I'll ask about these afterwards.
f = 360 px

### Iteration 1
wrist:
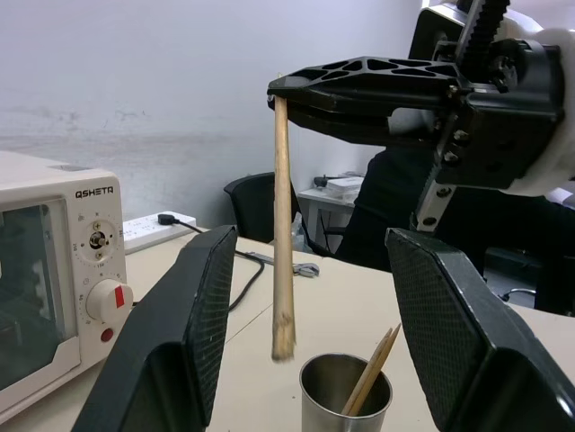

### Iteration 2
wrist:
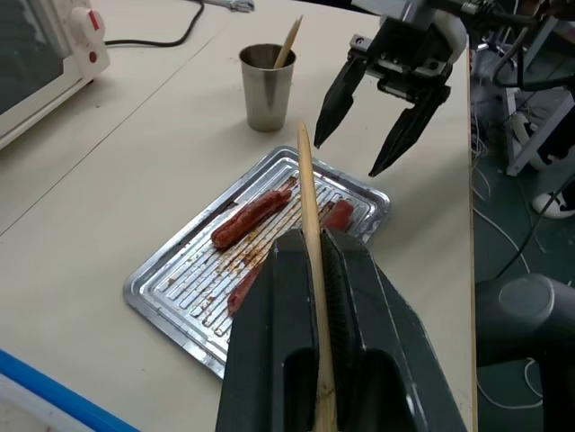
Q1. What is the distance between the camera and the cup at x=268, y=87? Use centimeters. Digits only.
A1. 39.0

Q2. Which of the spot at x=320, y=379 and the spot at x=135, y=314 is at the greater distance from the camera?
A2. spot at x=135, y=314

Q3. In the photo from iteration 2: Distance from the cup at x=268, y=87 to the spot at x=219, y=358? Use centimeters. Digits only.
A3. 28.2

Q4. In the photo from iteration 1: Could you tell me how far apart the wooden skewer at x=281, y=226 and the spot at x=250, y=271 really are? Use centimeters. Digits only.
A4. 53.7

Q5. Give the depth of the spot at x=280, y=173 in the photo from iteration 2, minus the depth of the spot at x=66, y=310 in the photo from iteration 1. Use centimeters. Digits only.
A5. 9.5

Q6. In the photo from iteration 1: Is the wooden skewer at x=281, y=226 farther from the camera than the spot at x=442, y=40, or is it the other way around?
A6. spot at x=442, y=40

